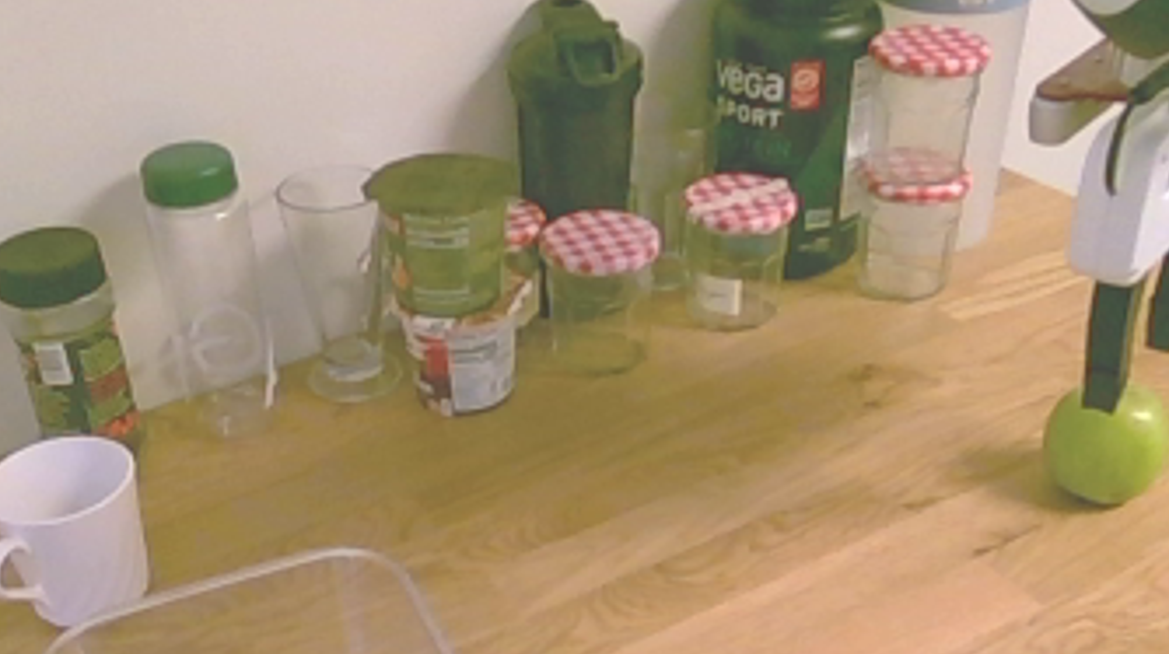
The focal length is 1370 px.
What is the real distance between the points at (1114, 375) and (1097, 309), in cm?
4.2
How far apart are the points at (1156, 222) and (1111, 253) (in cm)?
3.0
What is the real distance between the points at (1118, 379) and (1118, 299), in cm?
5.2
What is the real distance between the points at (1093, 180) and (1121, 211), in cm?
2.0
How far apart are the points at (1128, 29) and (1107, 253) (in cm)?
13.6
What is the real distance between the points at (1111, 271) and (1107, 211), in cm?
2.9
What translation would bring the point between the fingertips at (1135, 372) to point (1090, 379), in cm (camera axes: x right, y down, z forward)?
-4.0, 0.7, -3.3
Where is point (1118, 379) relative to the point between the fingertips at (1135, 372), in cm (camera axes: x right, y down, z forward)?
-3.0, 0.8, -4.5
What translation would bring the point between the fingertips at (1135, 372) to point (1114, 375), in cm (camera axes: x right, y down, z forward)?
-3.2, 0.6, -4.5
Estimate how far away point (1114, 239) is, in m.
0.658
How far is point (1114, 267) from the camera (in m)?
0.664
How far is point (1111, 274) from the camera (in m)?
0.667
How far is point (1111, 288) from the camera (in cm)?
71.1
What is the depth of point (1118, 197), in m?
0.650
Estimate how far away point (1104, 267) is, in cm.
66.7
